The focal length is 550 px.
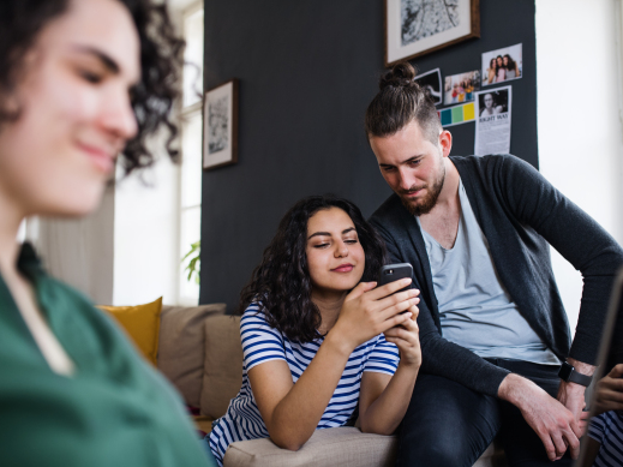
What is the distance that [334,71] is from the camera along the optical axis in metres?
2.67

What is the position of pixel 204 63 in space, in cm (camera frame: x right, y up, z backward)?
(-72, 116, -374)

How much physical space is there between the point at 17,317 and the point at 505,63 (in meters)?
1.88

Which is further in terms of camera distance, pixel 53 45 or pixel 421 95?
pixel 421 95

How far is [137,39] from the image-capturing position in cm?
52

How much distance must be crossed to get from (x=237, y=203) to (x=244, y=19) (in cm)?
112

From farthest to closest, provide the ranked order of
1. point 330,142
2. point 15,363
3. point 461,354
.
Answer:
point 330,142 → point 461,354 → point 15,363

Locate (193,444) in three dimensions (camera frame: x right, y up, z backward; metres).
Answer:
(-0.09, -0.17, -0.44)

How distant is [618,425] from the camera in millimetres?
447

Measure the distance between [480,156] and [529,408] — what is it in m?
0.87

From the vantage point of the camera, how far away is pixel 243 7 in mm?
3376

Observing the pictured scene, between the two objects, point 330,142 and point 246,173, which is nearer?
point 330,142

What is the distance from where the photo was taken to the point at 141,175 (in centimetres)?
67

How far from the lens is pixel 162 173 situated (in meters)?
4.70

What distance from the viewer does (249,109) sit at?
3287 millimetres

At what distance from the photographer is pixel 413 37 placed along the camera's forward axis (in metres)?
2.23

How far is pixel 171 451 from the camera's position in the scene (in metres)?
0.40

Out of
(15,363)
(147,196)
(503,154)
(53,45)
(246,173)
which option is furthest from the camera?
(147,196)

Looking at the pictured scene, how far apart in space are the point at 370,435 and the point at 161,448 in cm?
106

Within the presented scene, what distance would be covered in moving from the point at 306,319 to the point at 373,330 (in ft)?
0.94

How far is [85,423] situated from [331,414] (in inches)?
48.6

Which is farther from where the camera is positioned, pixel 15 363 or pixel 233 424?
pixel 233 424

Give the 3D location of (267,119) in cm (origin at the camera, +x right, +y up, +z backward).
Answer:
(-25, 65, -313)
